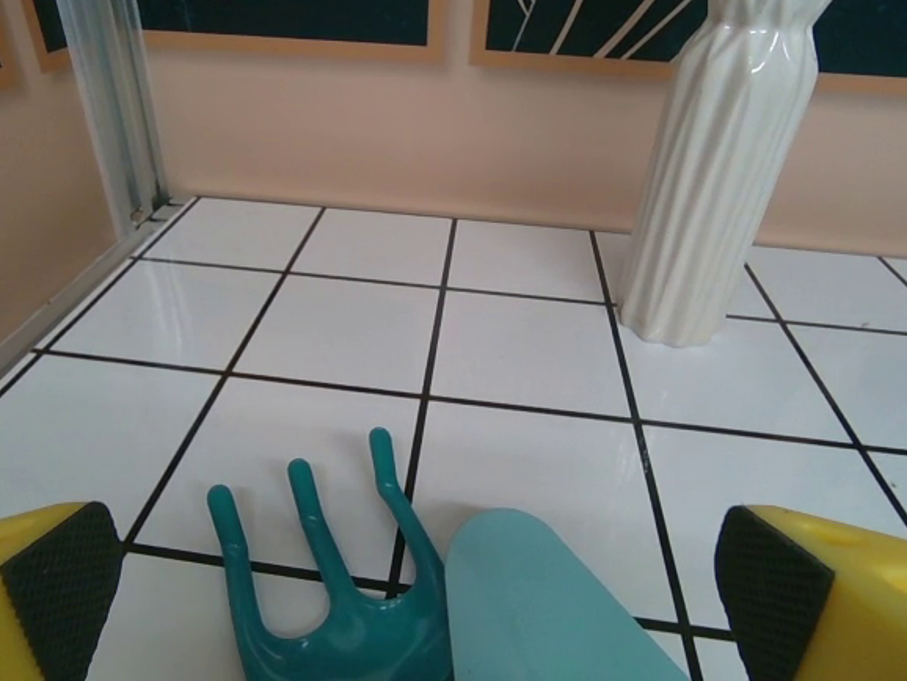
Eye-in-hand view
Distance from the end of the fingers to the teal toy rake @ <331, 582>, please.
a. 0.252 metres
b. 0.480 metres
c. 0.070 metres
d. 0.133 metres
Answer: d
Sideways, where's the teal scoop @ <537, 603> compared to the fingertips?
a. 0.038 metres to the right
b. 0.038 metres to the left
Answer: a
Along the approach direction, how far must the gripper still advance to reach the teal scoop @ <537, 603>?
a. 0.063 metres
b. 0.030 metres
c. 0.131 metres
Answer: a
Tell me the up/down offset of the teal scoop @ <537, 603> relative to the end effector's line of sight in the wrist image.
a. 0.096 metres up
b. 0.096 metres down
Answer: b
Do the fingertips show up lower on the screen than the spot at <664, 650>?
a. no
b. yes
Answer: a
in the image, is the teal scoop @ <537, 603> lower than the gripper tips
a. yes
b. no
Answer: a
